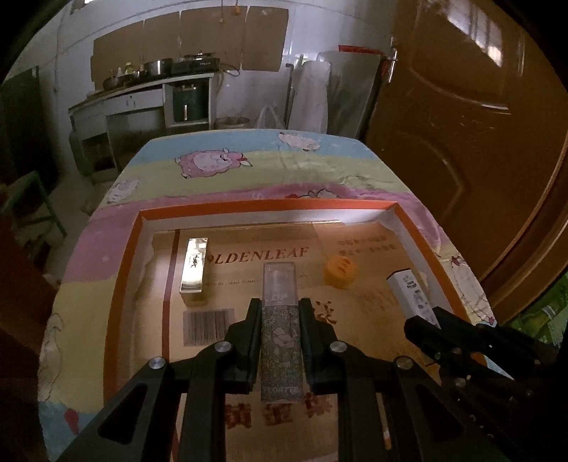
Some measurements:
Question: Would you say pixel (x=171, y=153) is behind pixel (x=120, y=200), depth-wise, from the camera's view? Yes or no?
Answer: yes

Question: What's the distance from my viewpoint to pixel (x=447, y=298)?
Answer: 6.8 inches

Question: Please estimate how far pixel (x=281, y=165) lies from pixel (x=400, y=324).
Answer: 11.2 inches

Question: Does pixel (x=220, y=100) lie farther from the camera than pixel (x=362, y=113)? Yes or no?
Answer: yes

